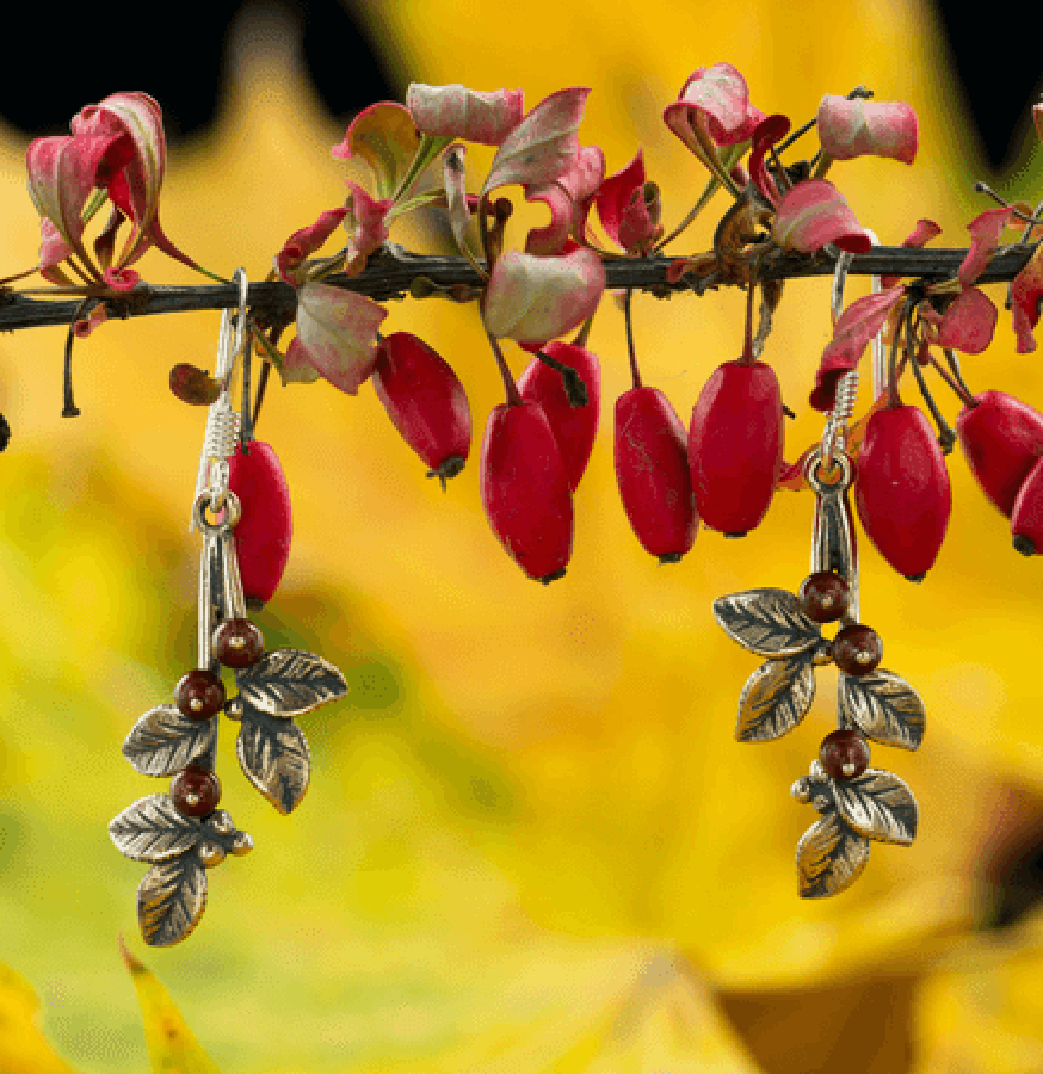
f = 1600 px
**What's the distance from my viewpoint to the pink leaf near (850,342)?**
around 10.5 cm

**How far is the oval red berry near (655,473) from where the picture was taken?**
around 11.1 cm

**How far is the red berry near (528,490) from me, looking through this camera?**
around 10.5 cm

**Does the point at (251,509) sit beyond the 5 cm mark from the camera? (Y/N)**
Y

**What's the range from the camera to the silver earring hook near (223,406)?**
around 10.8 cm

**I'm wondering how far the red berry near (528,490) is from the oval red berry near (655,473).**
around 1.1 cm

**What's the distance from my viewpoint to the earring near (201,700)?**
around 10.5 cm

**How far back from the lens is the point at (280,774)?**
around 10.2 cm

